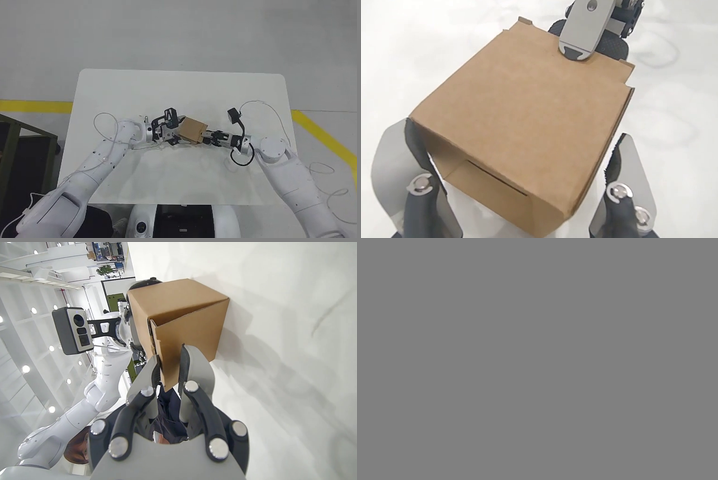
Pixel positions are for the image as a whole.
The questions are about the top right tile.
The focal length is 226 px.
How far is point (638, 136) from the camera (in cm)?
19.7
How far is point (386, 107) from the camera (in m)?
0.191
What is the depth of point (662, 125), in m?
0.205
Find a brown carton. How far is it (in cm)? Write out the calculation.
Position in the image: (524, 102)
Opposite edges: (446, 80), (602, 160)
Apparent size = sqrt((602 - 446)^2 + (160 - 80)^2) = 175 px
Physical size: about 8.4 cm
Distance = focal length * physical size / apparent size = 226 * 8.4 / 175 = 10.8 cm
